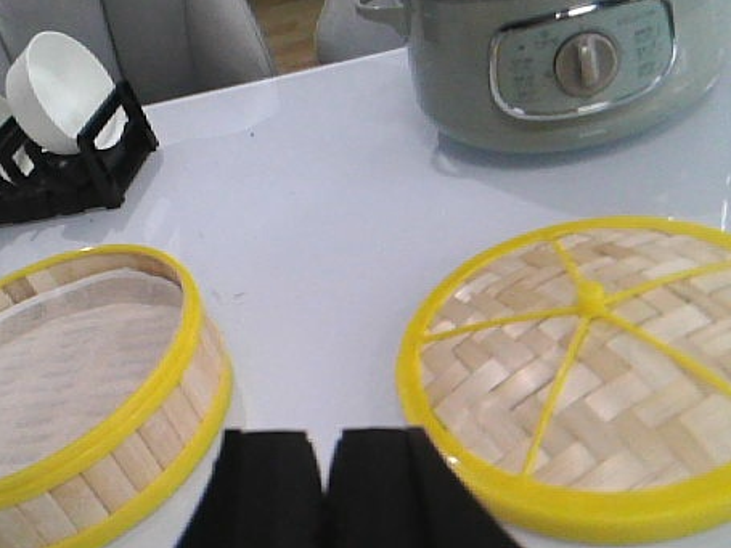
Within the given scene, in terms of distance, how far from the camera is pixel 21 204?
0.76 meters

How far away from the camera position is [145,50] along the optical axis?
1040mm

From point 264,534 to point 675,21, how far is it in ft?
1.78

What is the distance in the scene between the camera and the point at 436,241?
0.58m

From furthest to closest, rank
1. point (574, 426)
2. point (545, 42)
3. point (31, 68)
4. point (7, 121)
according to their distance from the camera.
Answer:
1. point (7, 121)
2. point (31, 68)
3. point (545, 42)
4. point (574, 426)

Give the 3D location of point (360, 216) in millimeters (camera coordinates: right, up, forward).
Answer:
(-4, 46, 633)

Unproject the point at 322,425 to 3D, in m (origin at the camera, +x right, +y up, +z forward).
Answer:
(-0.026, -0.089, 0.467)

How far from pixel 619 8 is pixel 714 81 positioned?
120 mm

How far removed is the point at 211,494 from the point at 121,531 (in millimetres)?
383

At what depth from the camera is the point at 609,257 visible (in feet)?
1.53

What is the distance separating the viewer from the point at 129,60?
1056 millimetres

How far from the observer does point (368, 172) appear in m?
0.69

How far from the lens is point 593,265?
0.46m

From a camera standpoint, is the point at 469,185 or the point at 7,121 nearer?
the point at 469,185

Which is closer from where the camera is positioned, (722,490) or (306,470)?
(306,470)

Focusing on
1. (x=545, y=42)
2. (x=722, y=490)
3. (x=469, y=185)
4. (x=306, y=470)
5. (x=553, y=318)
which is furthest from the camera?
(x=469, y=185)

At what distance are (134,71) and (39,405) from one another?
0.67 metres

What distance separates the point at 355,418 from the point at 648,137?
323 millimetres

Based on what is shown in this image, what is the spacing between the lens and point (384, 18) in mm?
628

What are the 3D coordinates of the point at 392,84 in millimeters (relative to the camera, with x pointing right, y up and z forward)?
(27, 193, 808)

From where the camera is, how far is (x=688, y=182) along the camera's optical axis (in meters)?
0.56

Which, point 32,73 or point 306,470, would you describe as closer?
point 306,470

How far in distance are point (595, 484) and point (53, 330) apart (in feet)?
1.26
